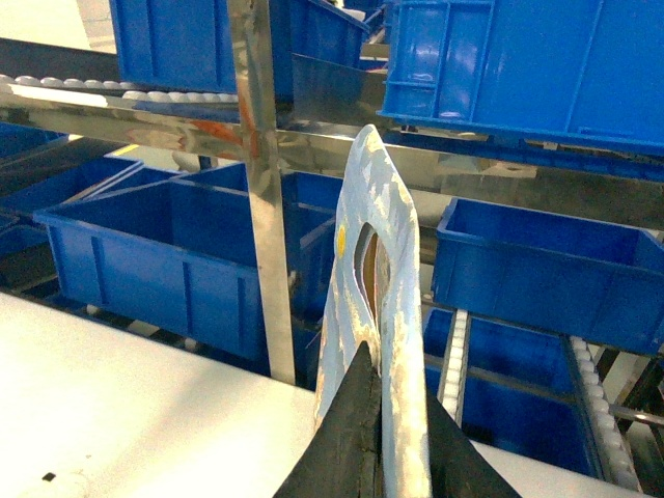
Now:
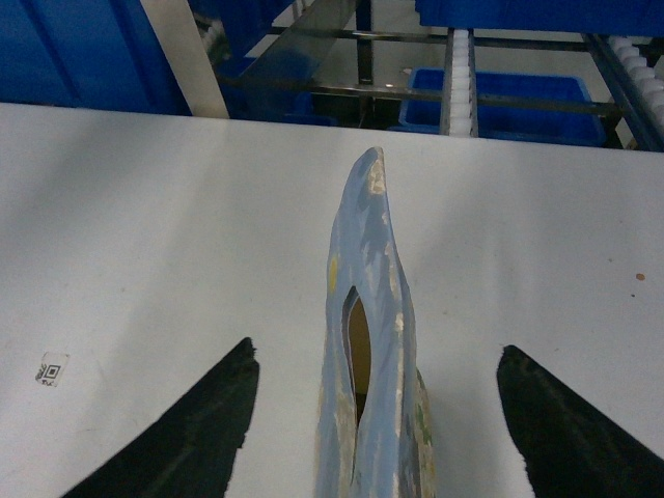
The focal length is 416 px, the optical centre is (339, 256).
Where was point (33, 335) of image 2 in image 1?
out of view
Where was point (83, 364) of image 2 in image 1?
out of view
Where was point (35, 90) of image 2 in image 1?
[168, 327]
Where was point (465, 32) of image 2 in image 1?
[465, 314]
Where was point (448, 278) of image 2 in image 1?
out of view
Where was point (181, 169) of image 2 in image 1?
[258, 419]
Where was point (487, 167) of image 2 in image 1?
hidden
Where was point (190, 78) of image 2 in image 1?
[277, 359]
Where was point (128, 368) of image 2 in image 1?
out of view
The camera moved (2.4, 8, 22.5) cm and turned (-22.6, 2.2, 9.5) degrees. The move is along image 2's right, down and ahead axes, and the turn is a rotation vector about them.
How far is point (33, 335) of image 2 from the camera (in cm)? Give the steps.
Same point in image 1: out of view, so can't triangulate
Depth by eye ~ 26.7 cm
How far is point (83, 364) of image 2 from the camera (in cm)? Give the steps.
Same point in image 1: out of view, so can't triangulate
Depth by eye ~ 25.8 cm
